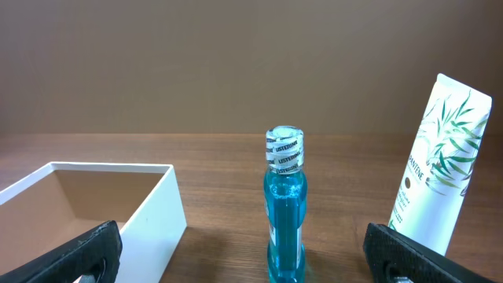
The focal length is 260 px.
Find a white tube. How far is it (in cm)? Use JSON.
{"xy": [438, 168], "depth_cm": 17.9}
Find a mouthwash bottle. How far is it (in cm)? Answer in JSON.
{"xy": [285, 181], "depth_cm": 19.5}
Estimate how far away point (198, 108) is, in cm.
63.3
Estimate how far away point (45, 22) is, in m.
0.589
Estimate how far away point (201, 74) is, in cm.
59.2
